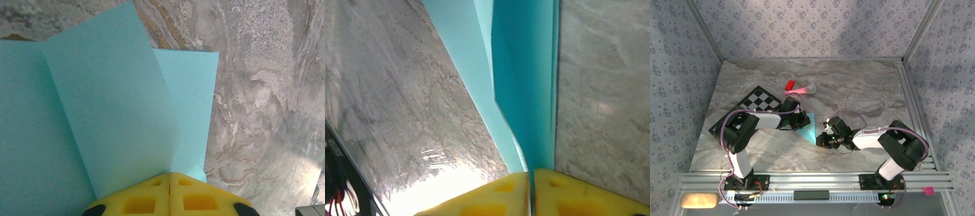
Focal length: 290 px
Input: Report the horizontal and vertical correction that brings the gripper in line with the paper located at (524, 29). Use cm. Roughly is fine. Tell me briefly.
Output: That's 0 centimetres left and 5 centimetres up.
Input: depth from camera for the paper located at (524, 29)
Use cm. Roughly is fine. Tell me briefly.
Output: The paper located at (524, 29) sits about 9 centimetres away.
